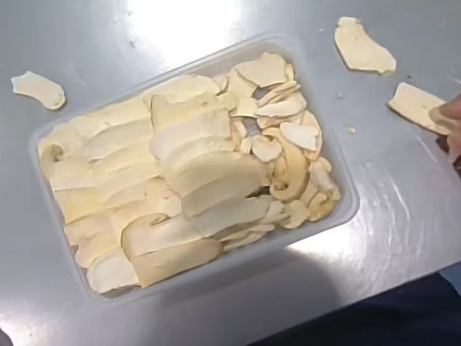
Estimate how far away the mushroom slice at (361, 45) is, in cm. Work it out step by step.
Edges: (339, 19), (392, 73)
Physical size ~ 6.1 cm
Apparent size = sqrt((392 - 339)**2 + (73 - 19)**2) = 76 px
Focal length ~ 430 px
Depth = focal length * physical size / apparent size = 430 * 6.1 / 76 = 34.5 cm
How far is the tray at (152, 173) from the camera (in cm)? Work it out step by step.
Edges: (58, 223), (326, 121)
Physical size ~ 23.2 cm
Apparent size = sqrt((326 - 58)**2 + (223 - 121)**2) = 287 px
Depth = focal length * physical size / apparent size = 430 * 23.2 / 287 = 34.8 cm
